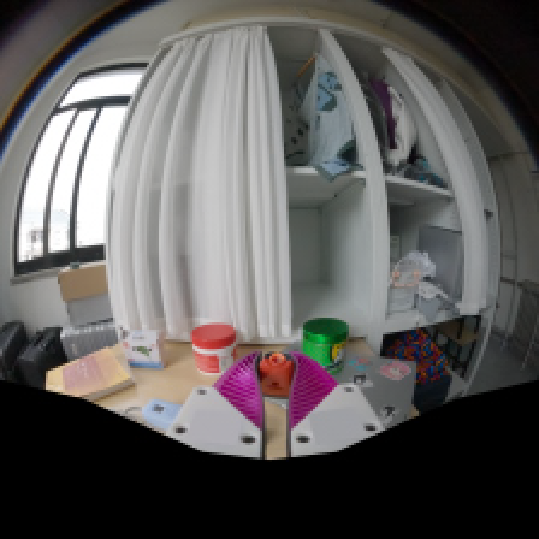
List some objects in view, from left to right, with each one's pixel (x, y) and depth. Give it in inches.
- small white box: [143, 347]; 15.0 in
- white curtain: [198, 220]; 18.9 in
- white jar with red lid: [215, 345]; 14.9 in
- green plastic jar: [323, 338]; 13.7 in
- gray laptop: [386, 383]; 11.4 in
- small white box: [400, 299]; 21.0 in
- colorful patterned bag: [417, 347]; 25.1 in

